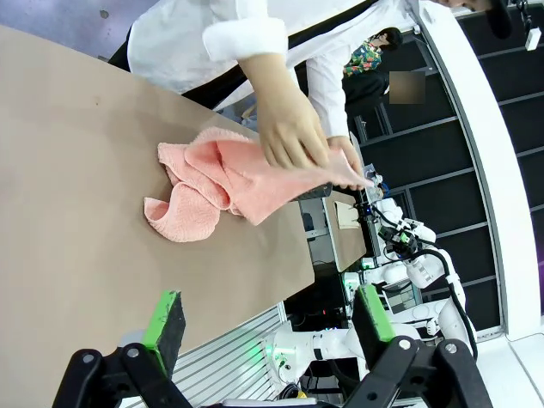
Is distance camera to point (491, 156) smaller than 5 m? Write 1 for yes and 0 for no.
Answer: 1
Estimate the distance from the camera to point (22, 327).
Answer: I'd estimate 0.291 m.
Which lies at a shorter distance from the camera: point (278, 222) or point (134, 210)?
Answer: Point (134, 210) is closest.
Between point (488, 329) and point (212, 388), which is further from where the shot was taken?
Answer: Point (488, 329) is more distant.
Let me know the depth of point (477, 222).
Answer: Around 3.840 m.
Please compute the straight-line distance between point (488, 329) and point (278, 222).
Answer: Roughly 4.541 m.
